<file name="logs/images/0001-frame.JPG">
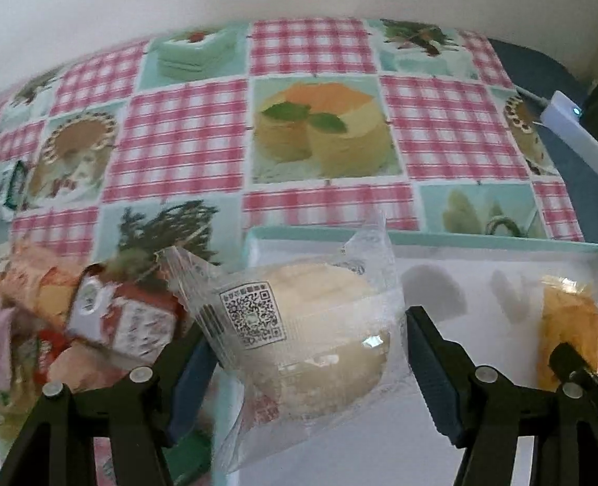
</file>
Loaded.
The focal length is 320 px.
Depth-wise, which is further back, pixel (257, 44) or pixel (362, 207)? Pixel (257, 44).
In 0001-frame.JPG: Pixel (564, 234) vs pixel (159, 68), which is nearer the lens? Pixel (564, 234).
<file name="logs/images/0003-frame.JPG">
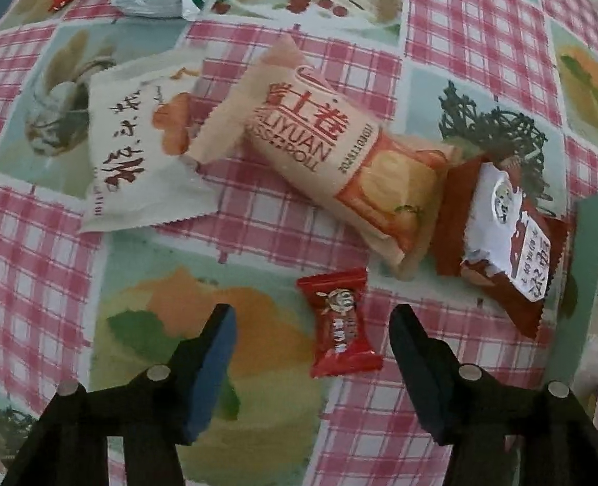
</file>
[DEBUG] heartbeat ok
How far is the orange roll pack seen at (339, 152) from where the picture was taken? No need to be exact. Approx. 101 millimetres.
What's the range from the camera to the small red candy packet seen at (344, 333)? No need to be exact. Approx. 115 millimetres.
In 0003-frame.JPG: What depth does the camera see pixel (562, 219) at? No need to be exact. Approx. 142 millimetres.
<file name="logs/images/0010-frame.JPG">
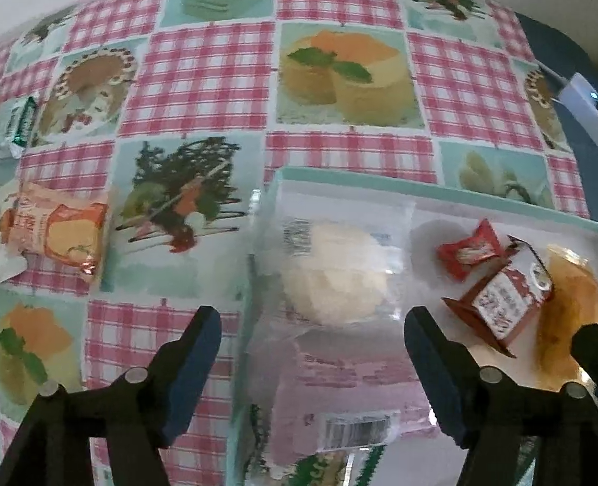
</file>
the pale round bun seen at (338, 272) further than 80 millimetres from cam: Yes.
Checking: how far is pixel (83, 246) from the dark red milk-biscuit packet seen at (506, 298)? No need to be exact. Approx. 259 millimetres.
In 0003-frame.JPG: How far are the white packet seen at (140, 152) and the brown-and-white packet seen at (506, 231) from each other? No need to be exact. Approx. 145 millimetres.
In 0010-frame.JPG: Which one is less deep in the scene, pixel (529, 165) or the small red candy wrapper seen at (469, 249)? The small red candy wrapper seen at (469, 249).
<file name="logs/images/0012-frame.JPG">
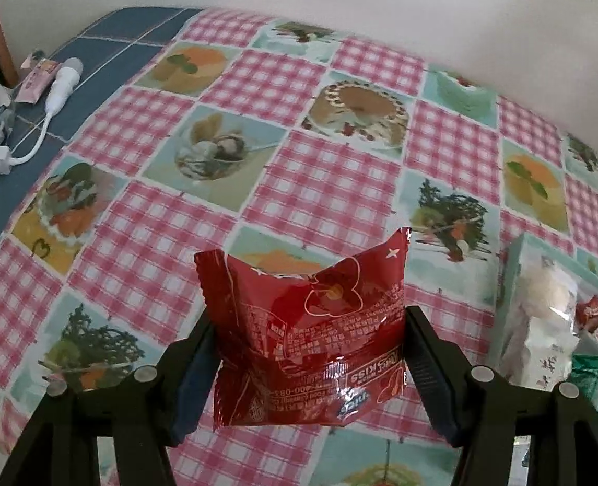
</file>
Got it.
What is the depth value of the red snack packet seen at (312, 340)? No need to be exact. Approx. 89 millimetres.
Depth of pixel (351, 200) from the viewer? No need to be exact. Approx. 286 millimetres.
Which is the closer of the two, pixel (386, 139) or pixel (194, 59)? Pixel (386, 139).
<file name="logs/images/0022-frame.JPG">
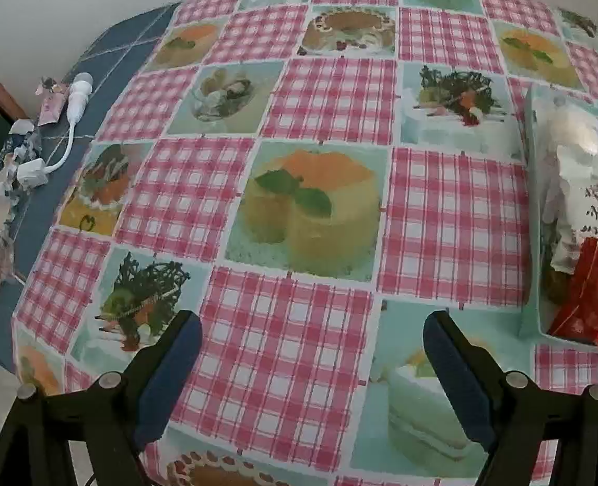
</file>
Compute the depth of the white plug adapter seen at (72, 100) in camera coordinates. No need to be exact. Approx. 369 millimetres.
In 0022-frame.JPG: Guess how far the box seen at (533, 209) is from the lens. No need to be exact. Approx. 184 millimetres.
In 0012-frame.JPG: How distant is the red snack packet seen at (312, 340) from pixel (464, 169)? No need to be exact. Approx. 310 millimetres.
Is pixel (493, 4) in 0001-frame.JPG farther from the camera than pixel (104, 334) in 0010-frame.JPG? Yes.
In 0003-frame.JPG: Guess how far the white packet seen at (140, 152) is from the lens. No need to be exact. Approx. 116 millimetres.
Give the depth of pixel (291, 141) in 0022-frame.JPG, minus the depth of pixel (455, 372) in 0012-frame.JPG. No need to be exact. 199 millimetres.
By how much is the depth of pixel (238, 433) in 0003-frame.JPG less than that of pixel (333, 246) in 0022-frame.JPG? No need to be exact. 103 millimetres.
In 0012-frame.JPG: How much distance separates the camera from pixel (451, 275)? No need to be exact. Approx. 258 millimetres.
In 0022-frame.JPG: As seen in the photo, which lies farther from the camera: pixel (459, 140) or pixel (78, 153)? Pixel (78, 153).
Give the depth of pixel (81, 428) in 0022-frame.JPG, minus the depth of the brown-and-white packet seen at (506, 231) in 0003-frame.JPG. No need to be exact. -43 millimetres.
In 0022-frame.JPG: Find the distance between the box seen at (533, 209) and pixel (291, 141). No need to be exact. Approx. 205 millimetres.
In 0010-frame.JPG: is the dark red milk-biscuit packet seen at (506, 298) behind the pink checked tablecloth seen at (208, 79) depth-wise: No.
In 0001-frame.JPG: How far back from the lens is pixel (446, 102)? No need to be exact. Approx. 257 millimetres.
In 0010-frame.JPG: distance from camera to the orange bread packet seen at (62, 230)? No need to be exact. Approx. 162 millimetres.
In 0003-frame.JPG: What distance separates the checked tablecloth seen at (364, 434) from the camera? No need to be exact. Approx. 126 millimetres.
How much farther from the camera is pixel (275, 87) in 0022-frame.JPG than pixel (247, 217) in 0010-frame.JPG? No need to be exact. 104 millimetres.
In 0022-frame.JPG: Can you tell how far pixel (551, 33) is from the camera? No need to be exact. Approx. 261 millimetres.
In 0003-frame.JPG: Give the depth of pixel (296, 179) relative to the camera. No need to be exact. Approx. 109 millimetres.
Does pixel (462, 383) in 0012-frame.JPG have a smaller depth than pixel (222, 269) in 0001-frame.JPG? Yes.
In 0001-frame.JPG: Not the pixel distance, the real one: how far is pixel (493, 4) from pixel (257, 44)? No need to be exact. Approx. 311 millimetres.
